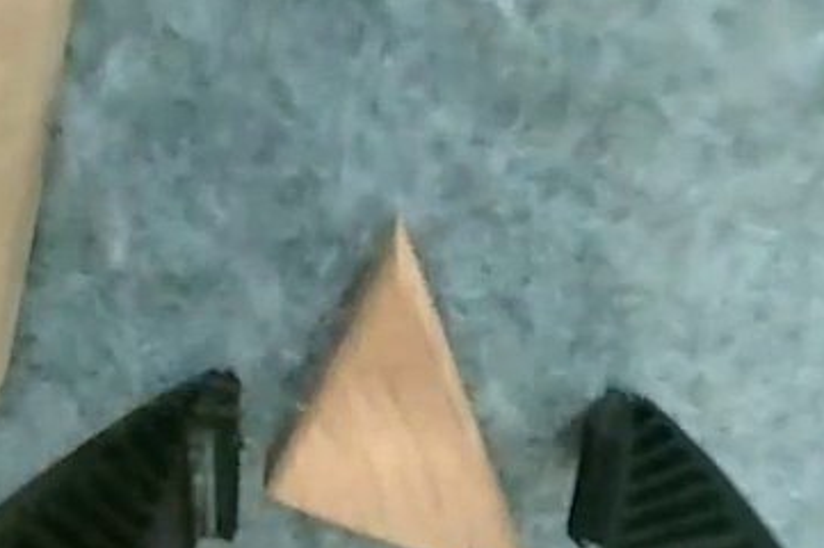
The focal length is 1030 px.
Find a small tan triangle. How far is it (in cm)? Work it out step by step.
Position in the image: (382, 460)
Endpoints: (270, 477), (469, 404)
Apparent size = √((469 - 270)² + (477 - 404)²) = 212 px
Real size ≈ 2.3 cm
Distance = focal length · real size / apparent size = 1030 · 2.3 / 212 = 11.2 cm
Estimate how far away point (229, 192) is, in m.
0.11
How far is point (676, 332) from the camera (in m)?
0.11
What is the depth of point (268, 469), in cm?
11.8
